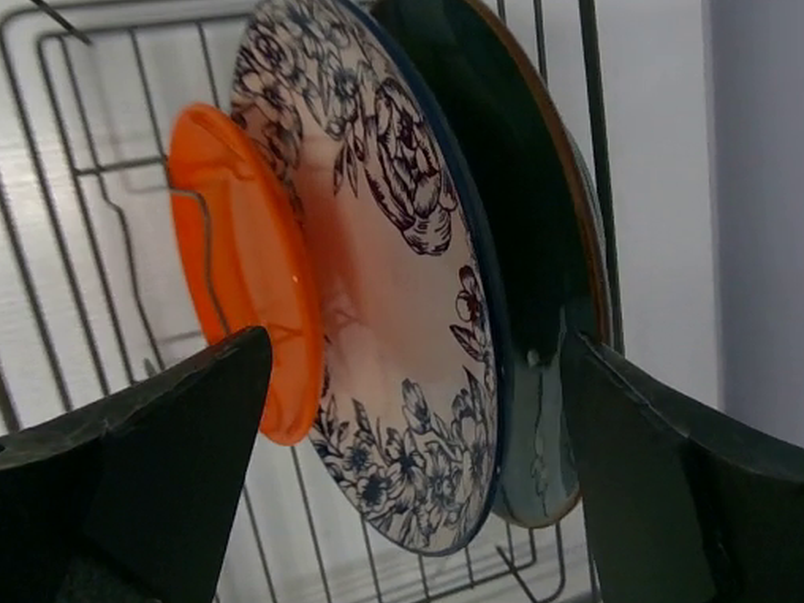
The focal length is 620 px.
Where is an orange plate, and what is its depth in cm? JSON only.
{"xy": [261, 280], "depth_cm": 23.8}
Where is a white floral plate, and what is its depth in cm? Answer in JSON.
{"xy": [333, 103], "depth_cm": 22.6}
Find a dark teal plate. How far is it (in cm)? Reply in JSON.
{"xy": [523, 159], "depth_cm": 16.0}
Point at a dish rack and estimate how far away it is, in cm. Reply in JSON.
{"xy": [62, 72], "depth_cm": 29.8}
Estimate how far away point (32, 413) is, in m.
0.323
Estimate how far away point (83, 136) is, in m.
0.306
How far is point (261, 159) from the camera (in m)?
0.221
